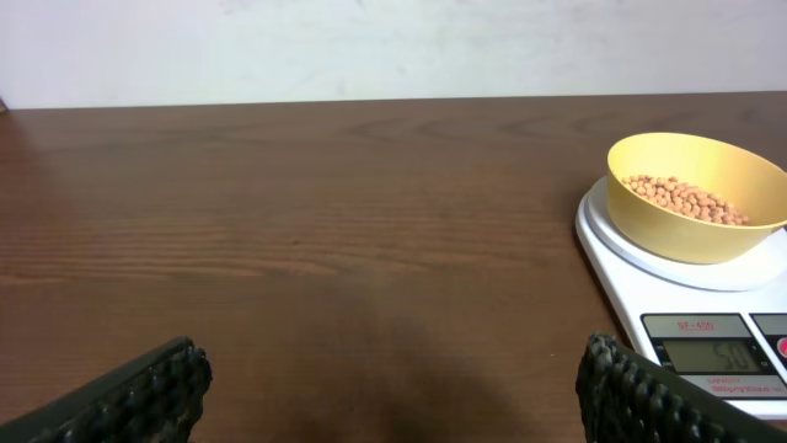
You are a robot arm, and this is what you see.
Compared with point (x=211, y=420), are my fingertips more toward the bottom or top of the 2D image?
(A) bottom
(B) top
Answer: B
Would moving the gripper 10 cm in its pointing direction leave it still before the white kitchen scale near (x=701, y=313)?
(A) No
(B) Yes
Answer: B
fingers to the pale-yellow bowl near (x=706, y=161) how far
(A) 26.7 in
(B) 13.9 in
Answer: B
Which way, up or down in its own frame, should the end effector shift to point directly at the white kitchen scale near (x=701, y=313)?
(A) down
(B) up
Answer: A
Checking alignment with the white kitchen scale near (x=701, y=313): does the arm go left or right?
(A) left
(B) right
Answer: B
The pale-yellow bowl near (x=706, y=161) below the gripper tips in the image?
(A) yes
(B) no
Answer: B
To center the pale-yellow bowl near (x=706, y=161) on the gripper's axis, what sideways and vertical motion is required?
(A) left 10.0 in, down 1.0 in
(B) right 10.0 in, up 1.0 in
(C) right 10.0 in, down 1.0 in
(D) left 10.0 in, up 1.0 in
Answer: C
